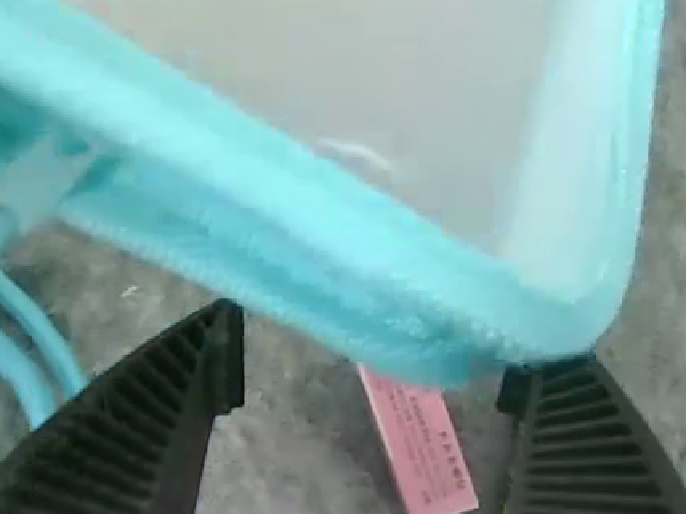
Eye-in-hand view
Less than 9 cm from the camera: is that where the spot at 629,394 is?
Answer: No.
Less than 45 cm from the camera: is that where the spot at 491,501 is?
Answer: Yes.
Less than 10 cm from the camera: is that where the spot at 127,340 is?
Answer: No.
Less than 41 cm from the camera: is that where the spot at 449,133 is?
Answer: Yes.
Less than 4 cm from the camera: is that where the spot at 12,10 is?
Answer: No.
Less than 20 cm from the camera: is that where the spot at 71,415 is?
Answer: Yes.
